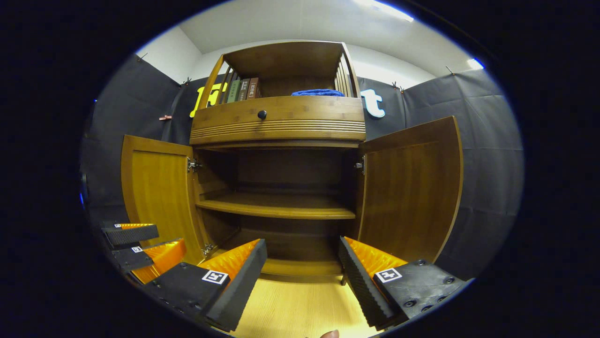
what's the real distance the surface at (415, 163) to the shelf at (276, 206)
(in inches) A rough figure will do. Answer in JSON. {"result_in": 17}
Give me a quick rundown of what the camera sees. A wooden cabinet stands in the middle with both lower doors open and empty shelf space inside. Above that are a drawer and an open top section holding some books and a blue item. Gripper fingers with orange parts show at the bottom, and dark sheeting hangs around the walls.
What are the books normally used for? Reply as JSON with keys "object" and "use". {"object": "books", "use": "reading"}
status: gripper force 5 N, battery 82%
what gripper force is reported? 5 N
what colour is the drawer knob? Black
